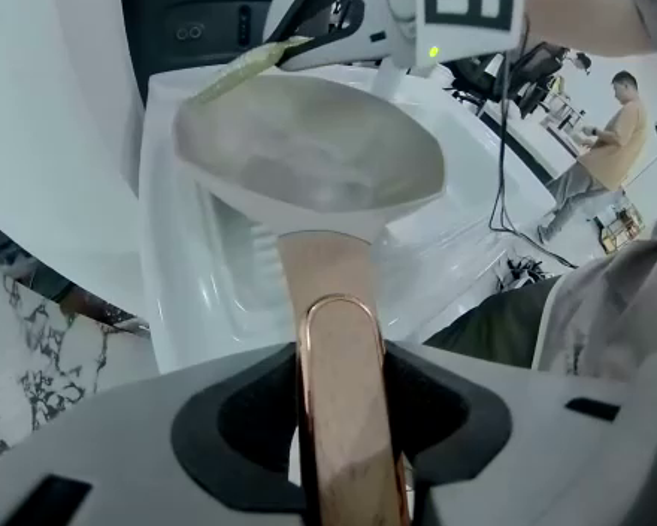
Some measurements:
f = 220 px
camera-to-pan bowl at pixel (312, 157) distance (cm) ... 31.2
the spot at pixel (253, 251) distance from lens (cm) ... 19.5
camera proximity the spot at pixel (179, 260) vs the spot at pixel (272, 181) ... spot at pixel (179, 260)
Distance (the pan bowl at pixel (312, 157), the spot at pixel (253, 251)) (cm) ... 19.3
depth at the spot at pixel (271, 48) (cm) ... 13.0
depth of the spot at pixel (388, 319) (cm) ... 19.1
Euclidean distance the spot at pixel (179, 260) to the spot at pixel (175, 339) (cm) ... 6.1
